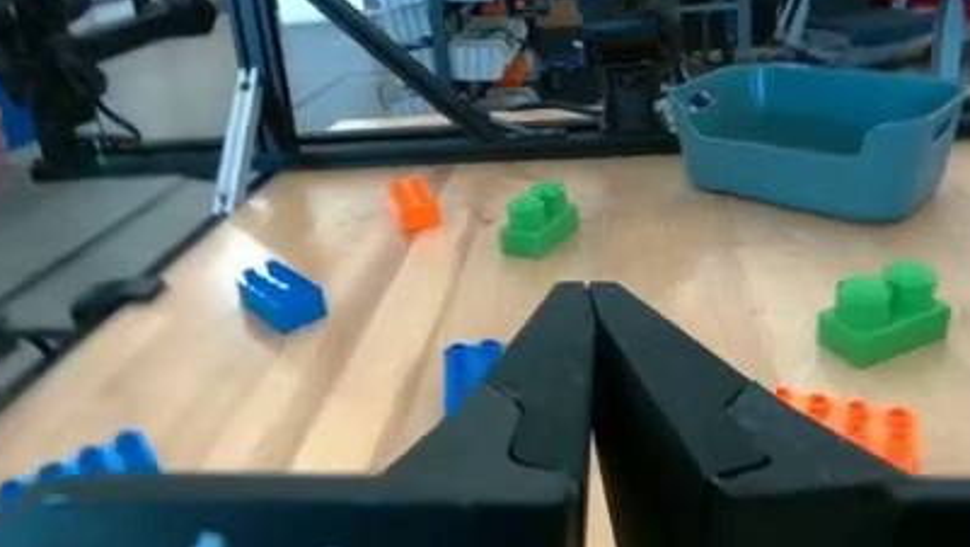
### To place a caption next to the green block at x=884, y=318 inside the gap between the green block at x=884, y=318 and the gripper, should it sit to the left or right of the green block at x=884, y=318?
Left.

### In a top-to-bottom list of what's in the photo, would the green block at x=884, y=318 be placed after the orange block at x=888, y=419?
No.

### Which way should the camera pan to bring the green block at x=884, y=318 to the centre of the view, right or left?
Right.

